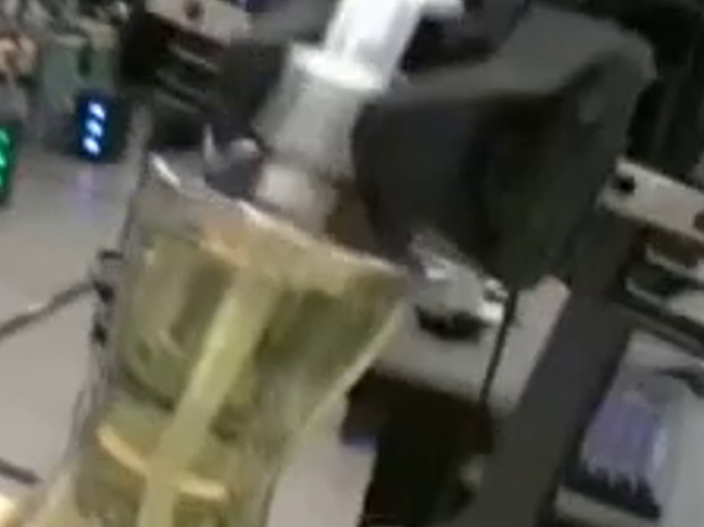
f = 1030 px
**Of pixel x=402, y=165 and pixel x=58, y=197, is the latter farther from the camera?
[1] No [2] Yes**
2

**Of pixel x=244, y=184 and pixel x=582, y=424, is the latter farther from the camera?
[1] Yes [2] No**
1

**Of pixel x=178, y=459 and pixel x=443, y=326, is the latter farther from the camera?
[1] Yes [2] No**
1

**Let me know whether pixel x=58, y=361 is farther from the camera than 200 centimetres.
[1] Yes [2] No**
1

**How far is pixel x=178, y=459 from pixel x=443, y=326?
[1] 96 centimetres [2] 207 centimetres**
1

